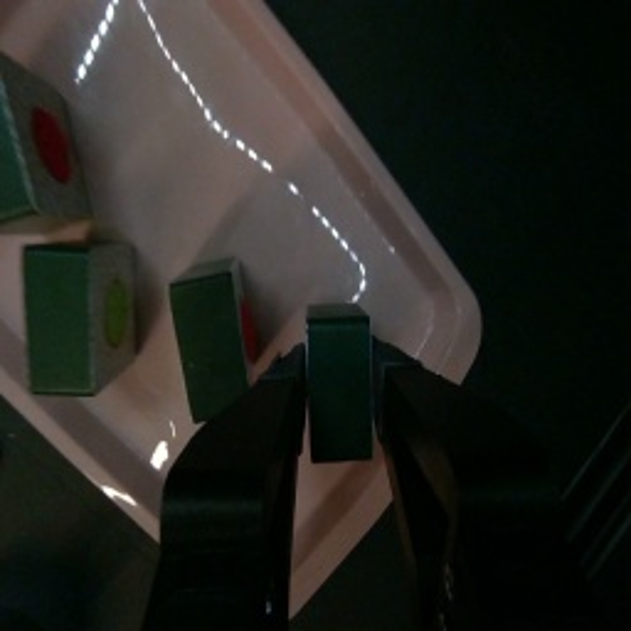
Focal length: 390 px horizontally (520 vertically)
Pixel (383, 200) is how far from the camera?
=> 0.158 meters.
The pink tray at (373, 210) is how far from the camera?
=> 0.163 meters.
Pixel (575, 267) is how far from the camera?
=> 0.182 meters.
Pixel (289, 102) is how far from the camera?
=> 0.156 meters.
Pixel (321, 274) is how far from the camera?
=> 0.166 meters.
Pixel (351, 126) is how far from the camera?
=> 0.153 meters.
